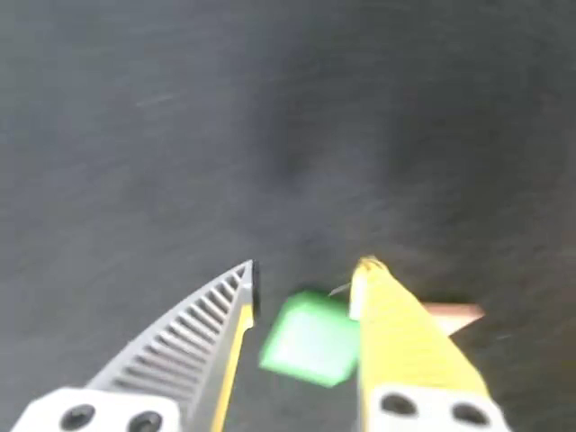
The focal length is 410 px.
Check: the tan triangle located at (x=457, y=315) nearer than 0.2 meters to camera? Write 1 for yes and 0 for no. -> 1
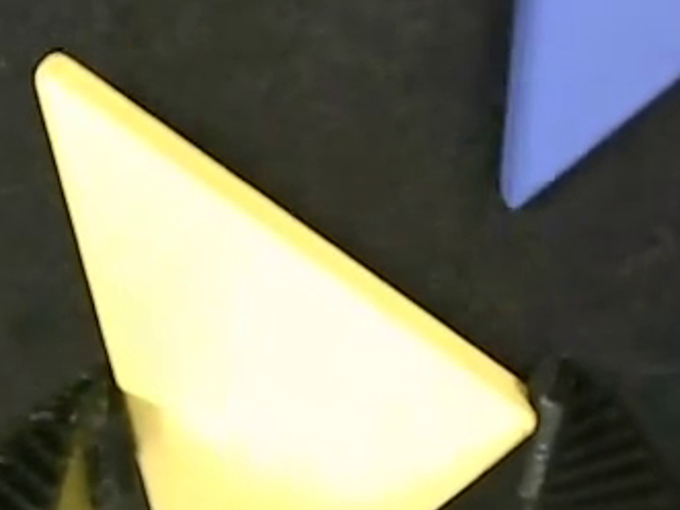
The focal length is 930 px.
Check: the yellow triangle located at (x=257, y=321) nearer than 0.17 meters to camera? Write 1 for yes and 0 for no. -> 1
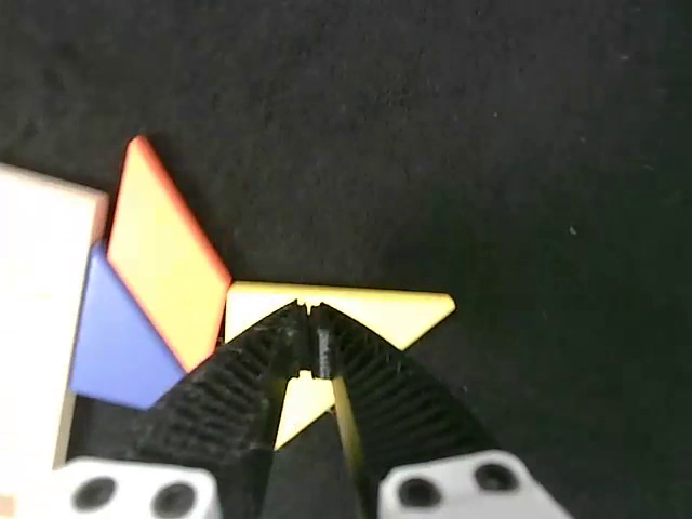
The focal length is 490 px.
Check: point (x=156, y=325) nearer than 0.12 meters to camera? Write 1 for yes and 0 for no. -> 0
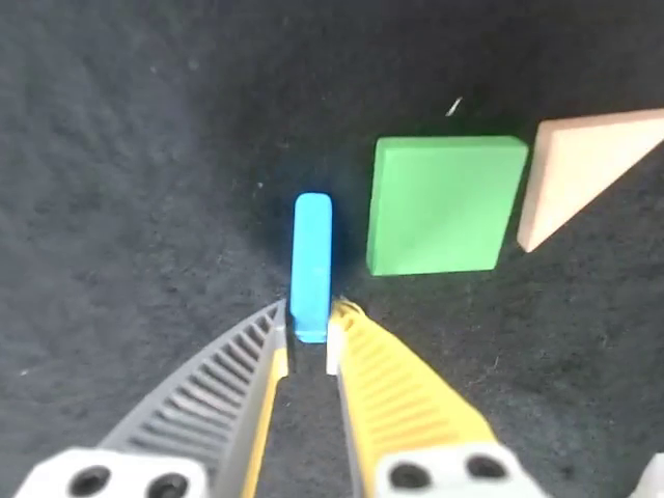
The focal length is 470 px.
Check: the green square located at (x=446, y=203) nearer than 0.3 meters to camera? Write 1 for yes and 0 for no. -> 1
